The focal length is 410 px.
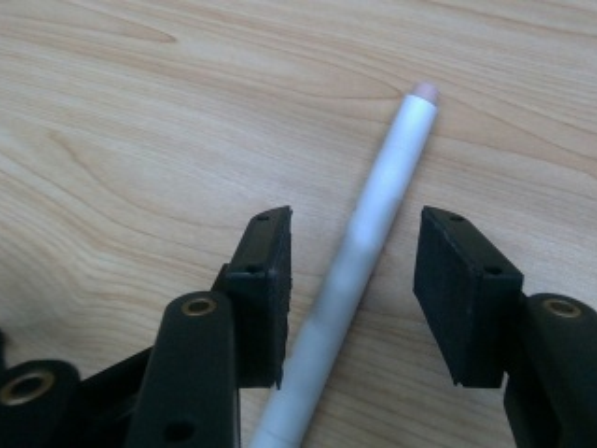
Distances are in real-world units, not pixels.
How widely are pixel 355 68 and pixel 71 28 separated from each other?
0.422ft

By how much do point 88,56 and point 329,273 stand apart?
14.3 cm

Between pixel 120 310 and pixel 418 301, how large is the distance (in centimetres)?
9.4

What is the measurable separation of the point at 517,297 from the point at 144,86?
0.15 m

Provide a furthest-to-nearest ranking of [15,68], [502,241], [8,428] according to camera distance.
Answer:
[15,68] → [502,241] → [8,428]

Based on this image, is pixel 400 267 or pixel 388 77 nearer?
pixel 400 267

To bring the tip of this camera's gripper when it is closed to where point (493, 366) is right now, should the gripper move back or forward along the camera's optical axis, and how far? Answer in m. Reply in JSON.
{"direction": "back", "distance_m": 0.037}

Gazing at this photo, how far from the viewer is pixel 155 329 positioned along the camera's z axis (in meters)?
0.13

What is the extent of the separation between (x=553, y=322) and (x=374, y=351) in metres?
0.06

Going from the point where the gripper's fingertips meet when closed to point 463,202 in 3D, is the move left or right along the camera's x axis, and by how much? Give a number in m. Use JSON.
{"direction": "right", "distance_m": 0.041}

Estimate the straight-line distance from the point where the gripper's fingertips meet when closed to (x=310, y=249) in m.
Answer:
0.02

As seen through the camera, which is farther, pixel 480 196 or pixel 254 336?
pixel 480 196

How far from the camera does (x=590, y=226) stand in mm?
124

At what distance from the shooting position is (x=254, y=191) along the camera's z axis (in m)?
0.14

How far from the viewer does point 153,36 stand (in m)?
0.18

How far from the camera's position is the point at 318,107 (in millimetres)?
152

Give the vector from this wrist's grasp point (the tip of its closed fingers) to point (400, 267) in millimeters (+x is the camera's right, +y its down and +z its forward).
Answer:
(19, 7, 14)

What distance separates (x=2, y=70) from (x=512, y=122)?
0.21 metres

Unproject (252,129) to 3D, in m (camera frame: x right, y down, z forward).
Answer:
(-0.017, -0.035, 0.152)

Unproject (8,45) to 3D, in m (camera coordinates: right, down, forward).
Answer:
(-0.129, -0.079, 0.184)

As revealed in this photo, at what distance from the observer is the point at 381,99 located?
0.15m

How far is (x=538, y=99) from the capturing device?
0.14 metres

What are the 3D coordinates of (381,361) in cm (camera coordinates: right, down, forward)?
(2.4, 4.0, 11.7)

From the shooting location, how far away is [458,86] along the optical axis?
148 mm

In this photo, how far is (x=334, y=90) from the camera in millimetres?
154

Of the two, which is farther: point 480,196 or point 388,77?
point 388,77

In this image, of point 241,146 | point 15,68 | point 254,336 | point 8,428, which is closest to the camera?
point 8,428
